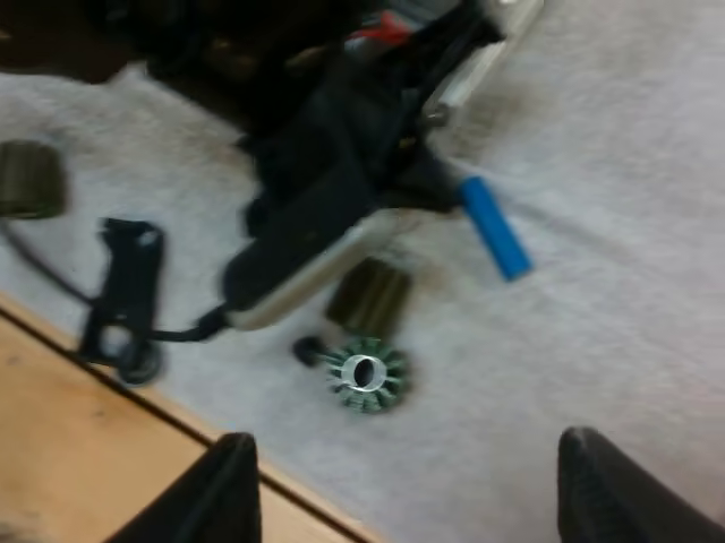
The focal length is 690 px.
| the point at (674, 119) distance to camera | 407 millimetres |
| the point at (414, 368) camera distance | 399 millimetres |
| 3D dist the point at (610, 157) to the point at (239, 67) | 237 millimetres |
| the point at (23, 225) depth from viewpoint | 457 millimetres |
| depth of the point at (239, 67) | 269 millimetres |
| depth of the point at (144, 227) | 434 millimetres |
